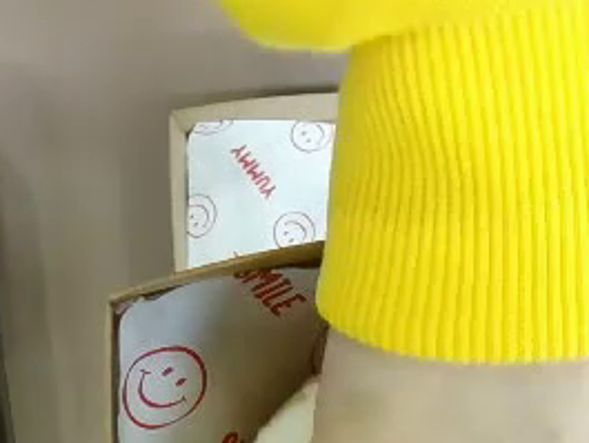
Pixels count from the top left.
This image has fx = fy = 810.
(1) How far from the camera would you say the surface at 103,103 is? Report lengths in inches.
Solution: 12.7 in
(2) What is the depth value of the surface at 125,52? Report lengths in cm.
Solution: 32.2 cm
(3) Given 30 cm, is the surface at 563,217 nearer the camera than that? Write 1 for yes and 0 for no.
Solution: 1
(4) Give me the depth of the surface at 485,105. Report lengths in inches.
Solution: 4.8 in
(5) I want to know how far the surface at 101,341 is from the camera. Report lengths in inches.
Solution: 13.2 in
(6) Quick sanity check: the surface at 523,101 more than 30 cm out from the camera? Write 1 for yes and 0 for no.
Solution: 0
